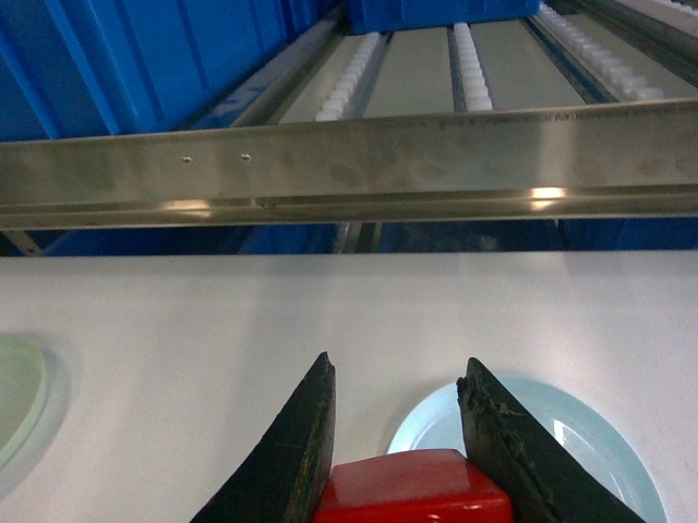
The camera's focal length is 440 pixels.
camera-nearest of point (609, 38) and the red block ... The red block.
